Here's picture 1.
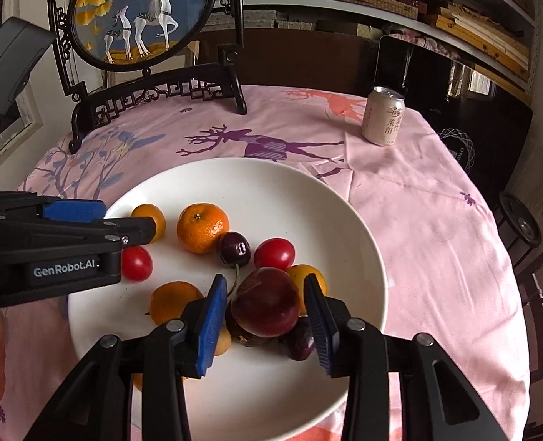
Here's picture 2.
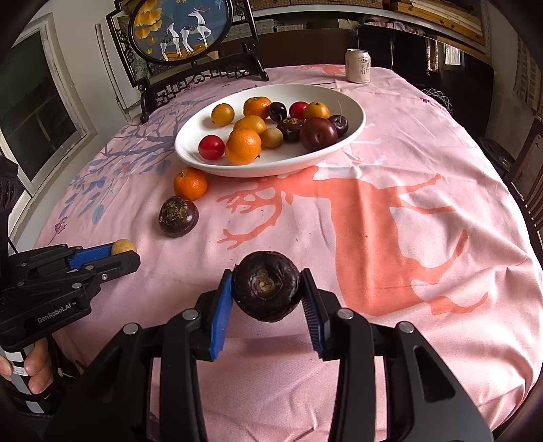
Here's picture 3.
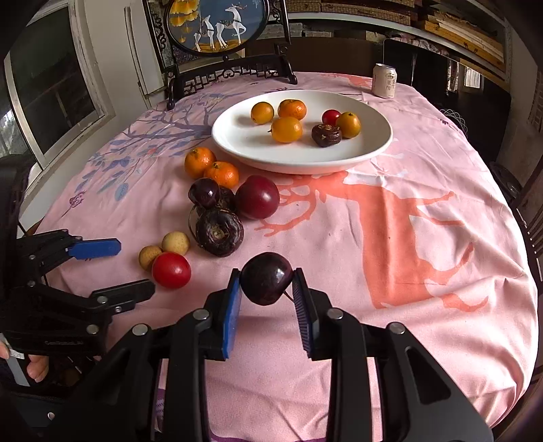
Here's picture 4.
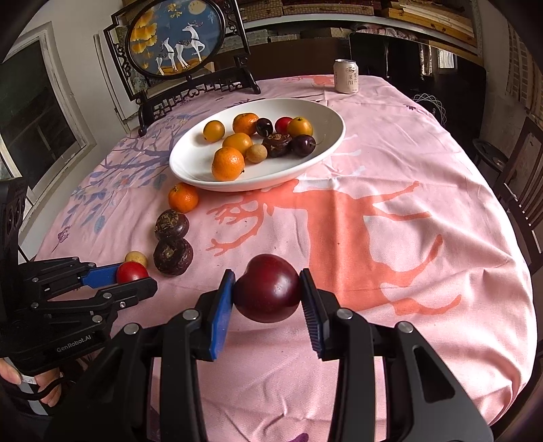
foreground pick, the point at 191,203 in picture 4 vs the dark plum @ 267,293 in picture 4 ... dark plum @ 267,293 in picture 4
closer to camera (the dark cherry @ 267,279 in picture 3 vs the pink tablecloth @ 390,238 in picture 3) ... dark cherry
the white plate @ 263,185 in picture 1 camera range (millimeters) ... 240
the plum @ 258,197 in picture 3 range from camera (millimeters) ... 174
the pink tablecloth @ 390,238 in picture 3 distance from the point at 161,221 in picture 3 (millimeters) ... 233
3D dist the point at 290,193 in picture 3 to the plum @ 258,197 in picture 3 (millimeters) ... 52
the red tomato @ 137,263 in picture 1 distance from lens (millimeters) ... 162
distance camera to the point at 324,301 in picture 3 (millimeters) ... 89
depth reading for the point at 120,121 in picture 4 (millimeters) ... 1128
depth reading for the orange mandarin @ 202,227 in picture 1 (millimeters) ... 179
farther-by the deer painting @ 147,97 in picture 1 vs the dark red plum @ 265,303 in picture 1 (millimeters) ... 292
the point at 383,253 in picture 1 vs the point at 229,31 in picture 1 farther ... point at 229,31 in picture 1
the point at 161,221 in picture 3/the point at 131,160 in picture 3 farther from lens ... point at 131,160 in picture 3
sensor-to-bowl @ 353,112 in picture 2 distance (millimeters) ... 233
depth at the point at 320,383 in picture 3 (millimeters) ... 96
